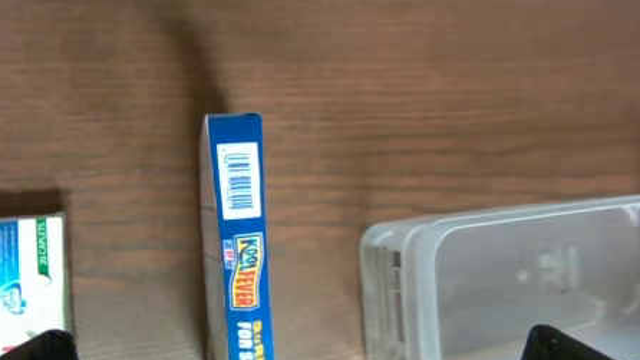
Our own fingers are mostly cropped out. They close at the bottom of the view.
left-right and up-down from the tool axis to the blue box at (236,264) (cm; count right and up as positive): (-2.3, -5.2)
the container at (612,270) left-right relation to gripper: right
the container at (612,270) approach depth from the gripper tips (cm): 27.5
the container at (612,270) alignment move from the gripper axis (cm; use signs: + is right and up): (29.5, -18.2)
